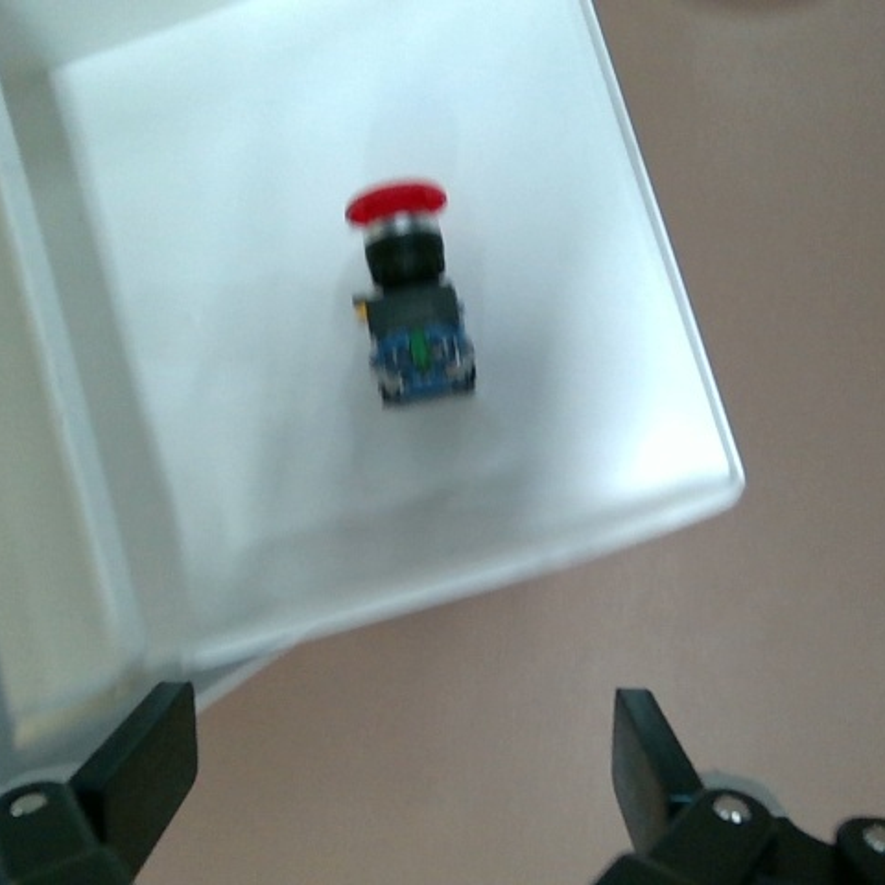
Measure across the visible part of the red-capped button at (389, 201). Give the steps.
Real span: about 3.6 cm
Edges: (347, 210), (443, 190)
Apparent span = sqrt((443 - 347)^2 + (210 - 190)^2) = 98 px
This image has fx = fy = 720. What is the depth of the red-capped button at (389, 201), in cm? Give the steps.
Distance from the camera = focal length * real span / apparent span = 720 * 3.6 / 98 = 26.4 cm
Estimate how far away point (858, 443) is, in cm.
39.0
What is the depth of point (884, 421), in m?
0.39
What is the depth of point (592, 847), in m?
0.40
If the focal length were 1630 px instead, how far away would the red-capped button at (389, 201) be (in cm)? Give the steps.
Distance from the camera = focal length * real span / apparent span = 1630 * 3.6 / 98 = 59.9 cm
